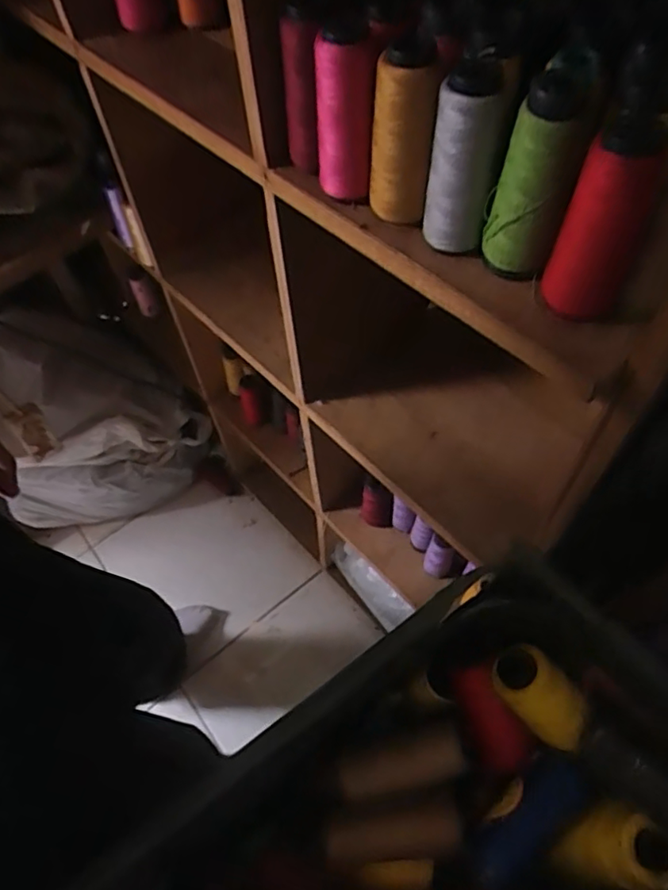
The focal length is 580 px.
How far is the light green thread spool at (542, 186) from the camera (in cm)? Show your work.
Edges: (568, 73), (508, 277)
Physical size: about 12.7 cm
Size in pixels = sqrt((568 - 508)^2 + (277 - 73)^2) = 213 px
Depth = focal length * physical size / size in pixels = 580 * 12.7 / 213 = 34.6 cm
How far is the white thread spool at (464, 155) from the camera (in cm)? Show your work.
Edges: (481, 56), (453, 255)
Physical size: about 12.6 cm
Size in pixels = sqrt((481 - 453)^2 + (255 - 56)^2) = 201 px
Depth = focal length * physical size / size in pixels = 580 * 12.6 / 201 = 36.4 cm
